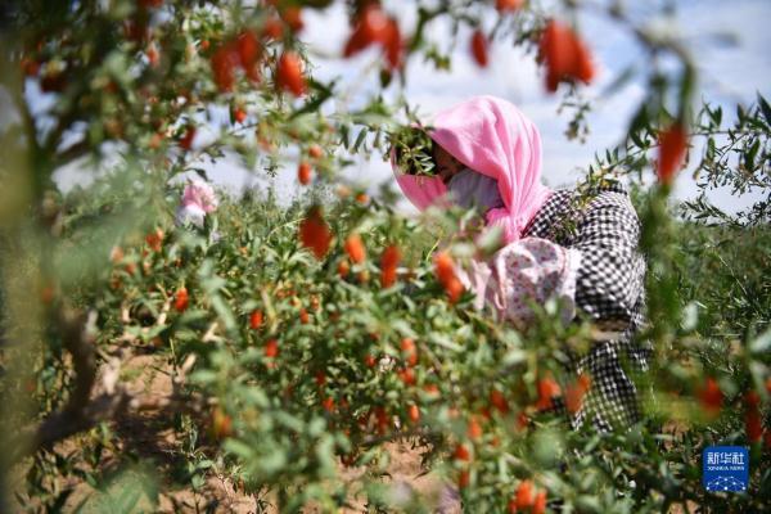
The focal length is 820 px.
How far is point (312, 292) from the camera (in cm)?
145.8
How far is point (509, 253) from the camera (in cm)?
166.4
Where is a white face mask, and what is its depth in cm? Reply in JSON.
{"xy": [474, 190], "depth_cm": 198.6}
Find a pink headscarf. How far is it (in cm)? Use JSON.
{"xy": [488, 156], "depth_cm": 189.3}
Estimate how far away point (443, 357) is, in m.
1.39
